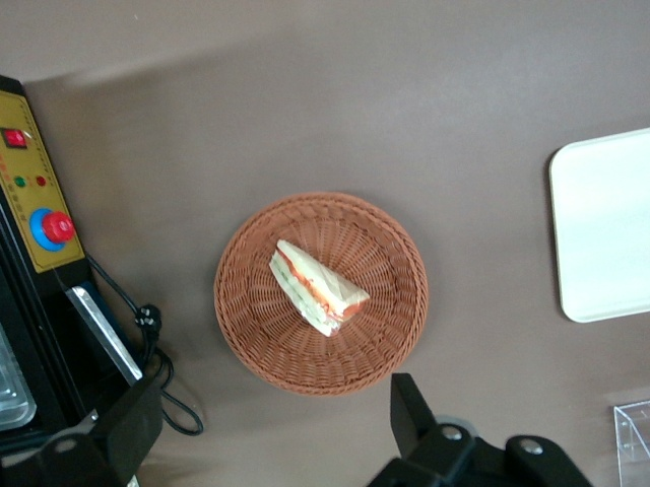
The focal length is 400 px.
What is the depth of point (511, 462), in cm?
9.7
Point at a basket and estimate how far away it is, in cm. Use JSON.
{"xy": [255, 335], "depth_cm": 59.1}
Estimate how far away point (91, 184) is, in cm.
57.6
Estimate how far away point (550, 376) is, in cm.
61.8
